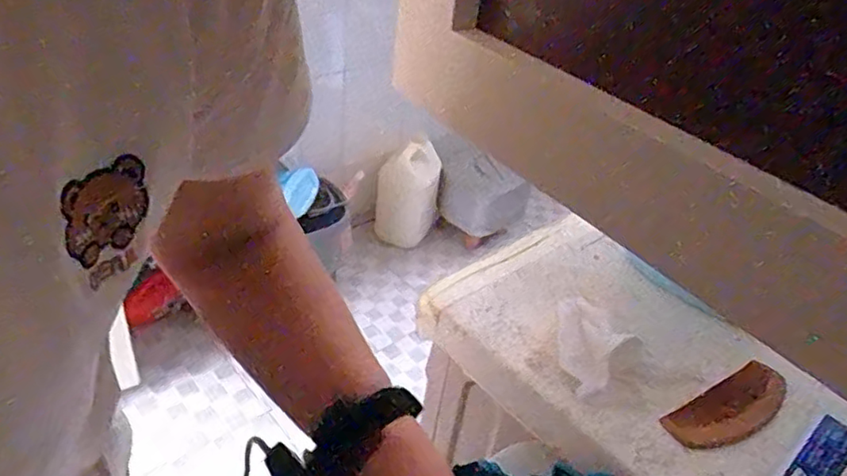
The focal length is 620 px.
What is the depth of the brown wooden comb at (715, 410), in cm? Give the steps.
Edges: (678, 442), (782, 377)
True span ≈ 10.7 cm
Span in pixels = √((782 - 678)² + (442 - 377)²) = 123 px
Distance = focal length × true span / span in pixels = 620 × 10.7 / 123 = 53.9 cm
